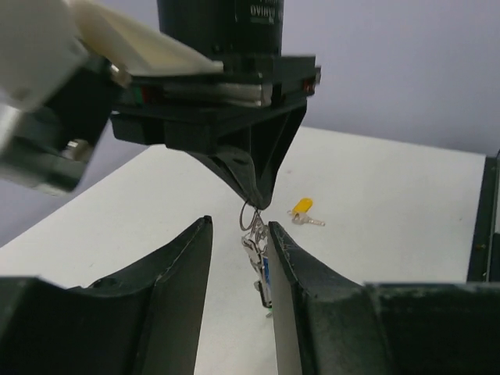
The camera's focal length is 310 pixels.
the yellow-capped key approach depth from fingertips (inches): 10
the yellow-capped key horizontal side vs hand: right
